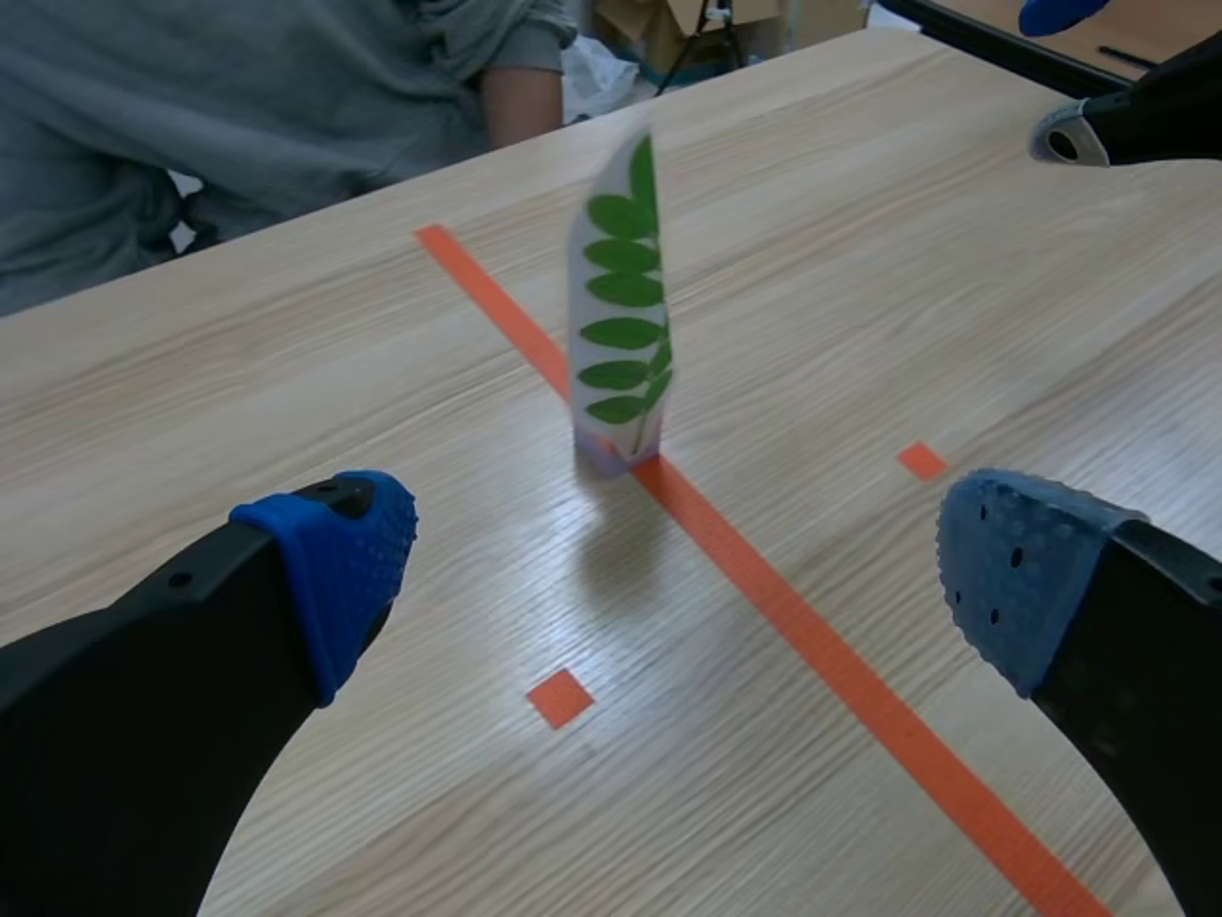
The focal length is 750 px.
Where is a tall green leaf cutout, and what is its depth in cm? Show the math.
Position in the image: (621, 358)
Edge pixels: (572, 301), (665, 296)
Span in pixels = sqrt((665 - 572)**2 + (301 - 296)**2) = 93 px
True span ~ 3.9 cm
Distance = focal length * true span / span in pixels = 750 * 3.9 / 93 = 31.5 cm
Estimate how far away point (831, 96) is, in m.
0.610
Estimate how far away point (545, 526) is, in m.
0.359
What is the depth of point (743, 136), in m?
0.574
